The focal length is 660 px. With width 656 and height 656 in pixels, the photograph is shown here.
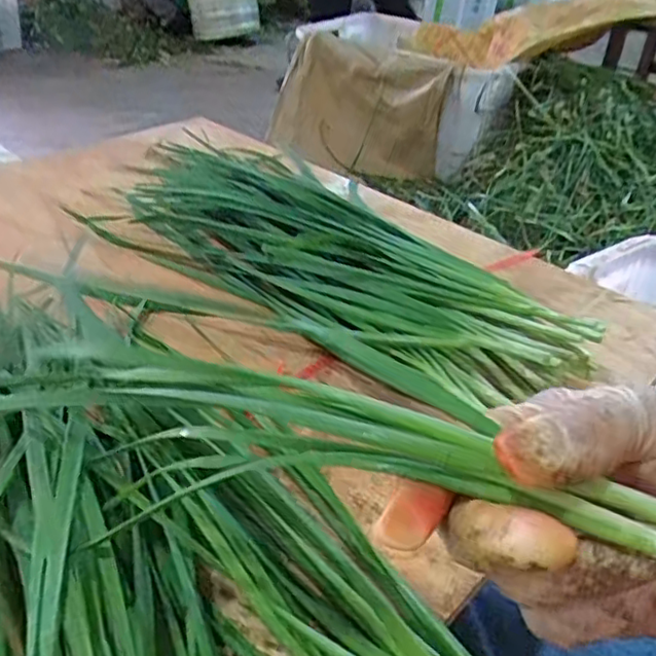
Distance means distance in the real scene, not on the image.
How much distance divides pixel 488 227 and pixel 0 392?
56.22 inches

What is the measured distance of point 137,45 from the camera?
2.456m

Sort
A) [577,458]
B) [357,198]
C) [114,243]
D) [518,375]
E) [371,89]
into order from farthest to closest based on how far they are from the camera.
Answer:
[371,89] > [357,198] > [114,243] > [518,375] > [577,458]

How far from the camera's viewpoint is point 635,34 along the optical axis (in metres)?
1.636

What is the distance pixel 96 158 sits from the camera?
68.4cm

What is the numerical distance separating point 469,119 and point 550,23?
11.56 inches

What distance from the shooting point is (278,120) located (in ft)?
6.125

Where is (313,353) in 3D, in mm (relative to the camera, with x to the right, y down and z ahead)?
(-10, 17, 441)

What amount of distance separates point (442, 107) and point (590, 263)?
3.053ft

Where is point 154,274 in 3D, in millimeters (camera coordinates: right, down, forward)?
(-135, -42, 512)

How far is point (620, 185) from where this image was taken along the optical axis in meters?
1.523

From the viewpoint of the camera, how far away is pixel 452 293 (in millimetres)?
440

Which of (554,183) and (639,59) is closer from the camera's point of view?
(554,183)

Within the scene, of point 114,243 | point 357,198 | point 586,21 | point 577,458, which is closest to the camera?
point 577,458

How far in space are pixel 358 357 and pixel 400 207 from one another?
0.253 meters

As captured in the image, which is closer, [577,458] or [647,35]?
[577,458]

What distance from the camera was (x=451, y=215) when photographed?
5.526 feet

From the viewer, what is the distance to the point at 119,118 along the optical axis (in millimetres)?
2004

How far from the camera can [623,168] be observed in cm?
152.8

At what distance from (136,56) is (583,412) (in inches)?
104.07

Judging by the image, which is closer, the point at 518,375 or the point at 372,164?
the point at 518,375

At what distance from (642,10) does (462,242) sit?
129.6 cm

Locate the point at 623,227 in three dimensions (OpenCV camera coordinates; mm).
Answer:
(688, -233, 1527)
